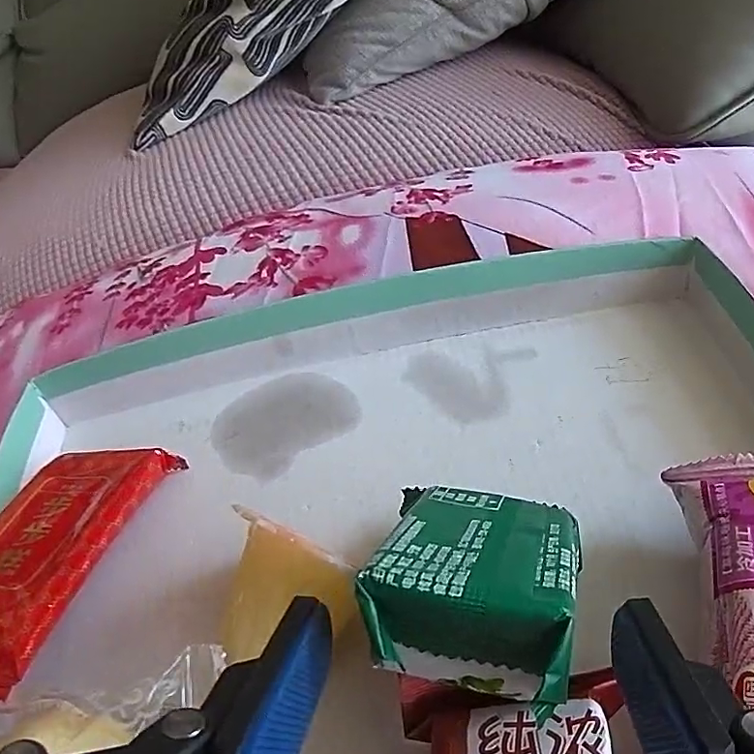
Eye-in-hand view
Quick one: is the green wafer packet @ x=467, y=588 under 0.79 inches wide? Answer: no
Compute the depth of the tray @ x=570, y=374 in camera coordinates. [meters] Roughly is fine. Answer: about 0.22 meters
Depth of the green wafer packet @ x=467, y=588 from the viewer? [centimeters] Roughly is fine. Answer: about 11 centimeters
